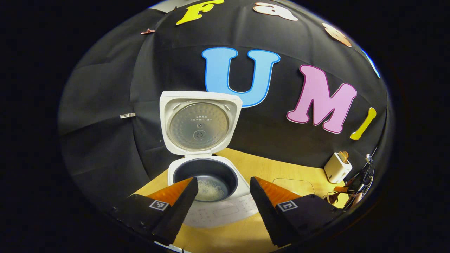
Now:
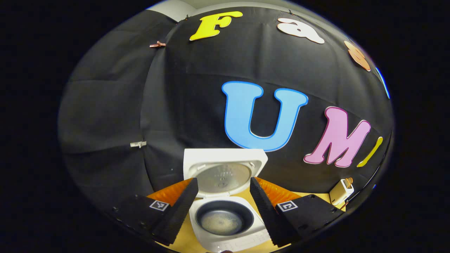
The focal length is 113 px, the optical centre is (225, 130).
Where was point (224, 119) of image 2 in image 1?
[205, 78]
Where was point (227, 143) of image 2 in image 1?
hidden
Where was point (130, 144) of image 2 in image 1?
[120, 116]
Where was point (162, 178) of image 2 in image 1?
[151, 151]
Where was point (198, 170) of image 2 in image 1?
[173, 110]
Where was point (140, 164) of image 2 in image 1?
[130, 137]
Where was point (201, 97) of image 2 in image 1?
[184, 65]
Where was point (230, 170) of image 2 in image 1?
[206, 114]
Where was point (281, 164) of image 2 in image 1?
[264, 123]
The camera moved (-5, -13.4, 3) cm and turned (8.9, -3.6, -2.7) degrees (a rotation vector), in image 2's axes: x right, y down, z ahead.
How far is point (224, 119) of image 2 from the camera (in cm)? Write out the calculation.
Match in image 1: (205, 78)
Lens distortion: too large to triangulate
Depth ≈ 49.8 cm
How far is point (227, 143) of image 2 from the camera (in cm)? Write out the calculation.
Match in image 1: hidden, so can't triangulate
Depth ≈ 54.3 cm
